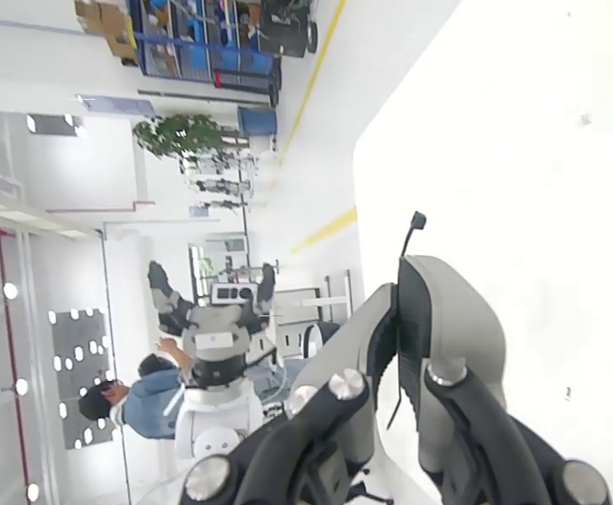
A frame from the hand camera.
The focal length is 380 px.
**What distance is the surface at (317, 463) from the camera at?**
0.07 m

**Where along the depth axis is the surface at (28, 403), counting from the camera?**
6.74 m

**What's the camera depth reading for the surface at (572, 305)?**
0.24 m

**Find which of the surface at (189, 45) and the surface at (23, 482) lies farther from the camera.**
the surface at (23, 482)

**between the surface at (320, 238) and the surface at (135, 2) which is further from camera**
the surface at (135, 2)

